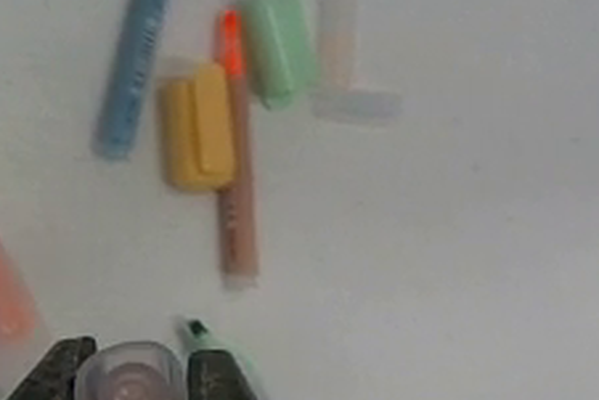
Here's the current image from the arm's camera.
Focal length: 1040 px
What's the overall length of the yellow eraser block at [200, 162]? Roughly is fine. About 4 cm.
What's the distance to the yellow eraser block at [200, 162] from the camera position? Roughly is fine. About 38 cm.
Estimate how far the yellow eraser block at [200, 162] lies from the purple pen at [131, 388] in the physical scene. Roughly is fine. About 26 cm.
